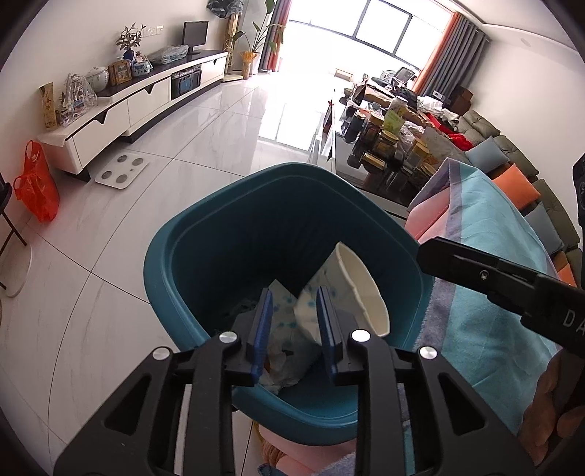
Would you say point 139,175 or point 274,82 is farther from the camera? point 274,82
What is the distance between the camera and point 376,191? I need it in metres. 0.790
What's the spatial distance between point 139,175 and point 274,82? I need it in metres. 2.273
Please tell me the depth of point 143,189 as seen from the camera. I need it in metres. 0.923
How far back from the lens is point 148,126? I need it in metres. 1.206
Who's farther from the camera here, point 364,401 or point 427,88? point 427,88
Kindly provide the distance between point 376,191 and point 143,189. I need it in metres. 1.076
